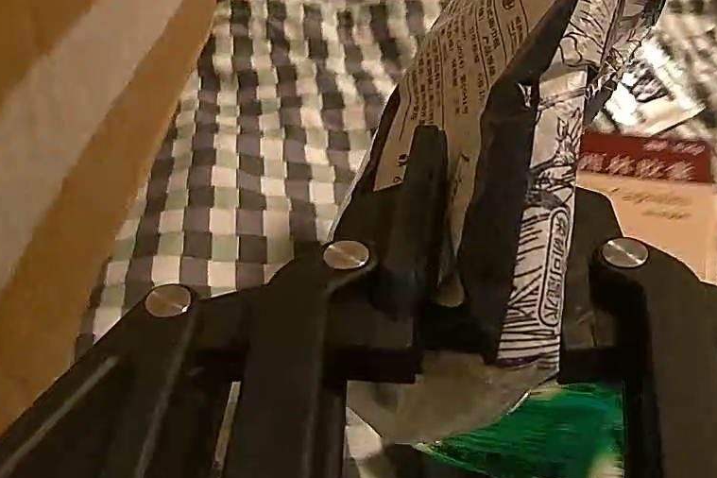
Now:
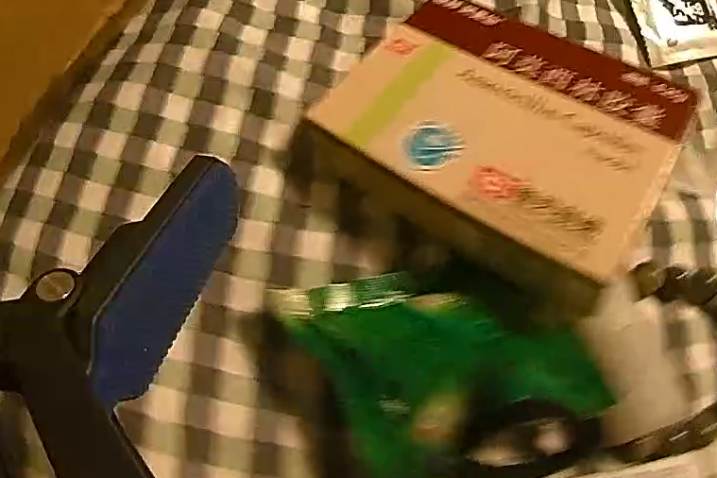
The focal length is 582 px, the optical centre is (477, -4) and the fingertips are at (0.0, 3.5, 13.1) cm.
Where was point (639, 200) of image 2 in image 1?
[705, 238]
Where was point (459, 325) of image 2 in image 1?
[589, 404]
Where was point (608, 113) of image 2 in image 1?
[647, 178]
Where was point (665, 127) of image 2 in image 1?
[698, 175]
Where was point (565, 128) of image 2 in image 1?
[619, 199]
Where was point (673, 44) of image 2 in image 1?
[643, 121]
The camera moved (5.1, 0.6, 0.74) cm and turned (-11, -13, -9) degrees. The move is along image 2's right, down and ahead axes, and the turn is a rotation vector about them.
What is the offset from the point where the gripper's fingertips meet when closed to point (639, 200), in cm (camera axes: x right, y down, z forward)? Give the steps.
Same point in image 1: (705, 238)
Lens distortion: too large to triangulate
Depth by eye ~ 14.4 cm
Right of the camera ~ 4.3 cm
Down from the camera ~ 5.5 cm
Offset = (right, down, depth) - fingertips = (4.3, 5.5, 14.4) - (0.0, 3.5, 13.1) = (4.3, 2.0, 1.3) cm
Between the fingers? no
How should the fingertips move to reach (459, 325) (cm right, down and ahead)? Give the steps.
Same point in image 1: (589, 404)
Lens distortion: large, but it has little effect on this depth
Without the rotation = (589, 404) rotated by (11, 13, 9) degrees = (658, 294)
Disparity in x = 658 - 459 = 199 px
Pixels from centre = 658 - 477 = 181 px
Depth = (focal length * move right - pixels from centre * move ahead) / disparity = (582 * 5.1 - 181 * 0.74) / 199 = (2968.2 - 133.94) / 199 = 2834.26 / 199 = 14.2 cm
Right of the camera ~ -0.5 cm
Down from the camera ~ 9.0 cm
Offset = (right, down, depth) - fingertips = (-0.5, 9.0, 14.2) - (0.0, 3.5, 13.1) = (-0.5, 5.5, 1.1) cm
Between the fingers? no
